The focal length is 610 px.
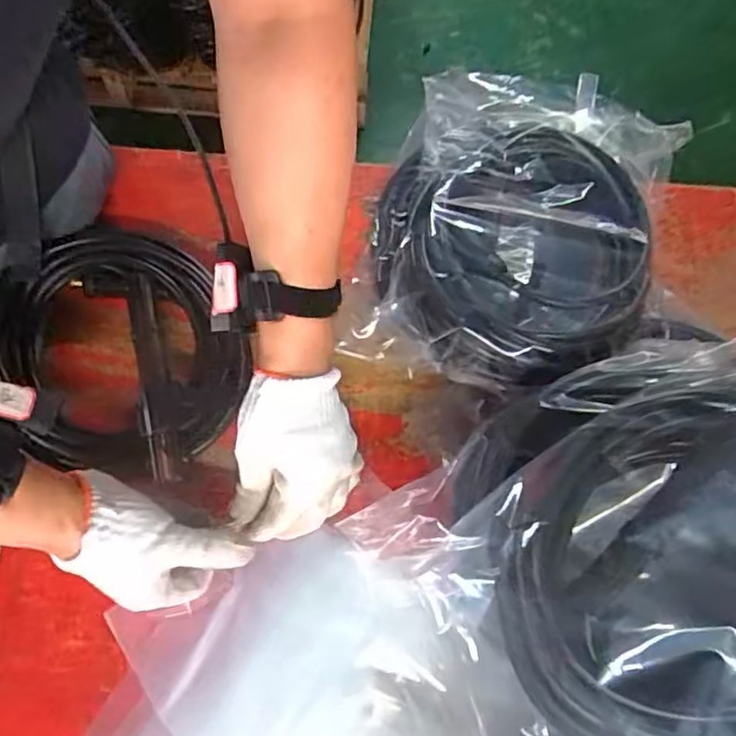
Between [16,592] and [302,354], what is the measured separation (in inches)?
12.63

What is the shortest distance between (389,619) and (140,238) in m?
0.416

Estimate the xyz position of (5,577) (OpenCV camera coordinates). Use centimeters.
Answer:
(-30.5, 17.7, 51.0)

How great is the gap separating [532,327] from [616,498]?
0.164 m

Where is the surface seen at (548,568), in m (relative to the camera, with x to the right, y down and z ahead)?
(0.117, 0.129, 0.388)

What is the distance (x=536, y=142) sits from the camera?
1.907ft

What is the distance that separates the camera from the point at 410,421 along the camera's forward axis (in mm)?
577

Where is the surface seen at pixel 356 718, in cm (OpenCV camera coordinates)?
(-1.0, 28.8, 49.1)

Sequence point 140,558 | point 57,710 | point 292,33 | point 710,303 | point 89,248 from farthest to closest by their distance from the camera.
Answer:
1. point 710,303
2. point 89,248
3. point 57,710
4. point 140,558
5. point 292,33

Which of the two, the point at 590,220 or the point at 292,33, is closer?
the point at 292,33

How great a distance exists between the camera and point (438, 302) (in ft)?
1.691

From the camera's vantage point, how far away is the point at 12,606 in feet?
1.653

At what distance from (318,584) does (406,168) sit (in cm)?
41.1

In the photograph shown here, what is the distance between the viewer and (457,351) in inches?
20.52

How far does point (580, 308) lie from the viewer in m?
0.539

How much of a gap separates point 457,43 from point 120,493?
169.7 centimetres

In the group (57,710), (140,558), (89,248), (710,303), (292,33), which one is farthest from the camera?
(710,303)

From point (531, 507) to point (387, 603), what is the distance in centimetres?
18.9

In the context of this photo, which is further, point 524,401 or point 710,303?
point 710,303

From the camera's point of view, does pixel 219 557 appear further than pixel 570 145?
No

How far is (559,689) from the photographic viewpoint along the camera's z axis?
1.260ft

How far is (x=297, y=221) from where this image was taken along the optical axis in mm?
429

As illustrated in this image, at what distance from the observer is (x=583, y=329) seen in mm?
530
